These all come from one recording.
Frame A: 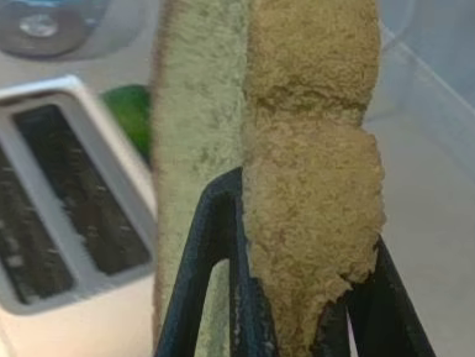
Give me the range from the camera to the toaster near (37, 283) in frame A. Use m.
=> 0.382 m.
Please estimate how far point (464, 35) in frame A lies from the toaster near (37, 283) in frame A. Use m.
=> 0.496 m.
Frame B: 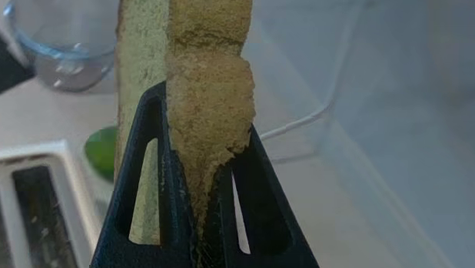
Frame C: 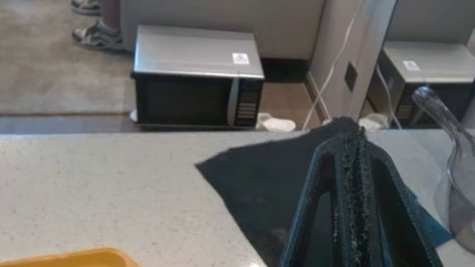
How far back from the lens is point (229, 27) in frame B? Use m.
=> 0.095 m.
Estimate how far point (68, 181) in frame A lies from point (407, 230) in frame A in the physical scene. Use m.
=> 0.355 m.
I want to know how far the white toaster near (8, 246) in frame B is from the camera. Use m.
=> 0.323 m.
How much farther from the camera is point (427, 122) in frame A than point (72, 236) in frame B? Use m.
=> 0.446 m.
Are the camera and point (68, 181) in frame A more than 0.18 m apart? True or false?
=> True.
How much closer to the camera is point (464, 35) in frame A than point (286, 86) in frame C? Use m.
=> 1.634 m.
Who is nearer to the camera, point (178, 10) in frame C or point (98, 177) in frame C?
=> Point (98, 177) in frame C.
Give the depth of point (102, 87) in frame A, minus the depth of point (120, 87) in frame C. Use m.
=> -1.415 m.
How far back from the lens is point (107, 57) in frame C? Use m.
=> 2.334 m.
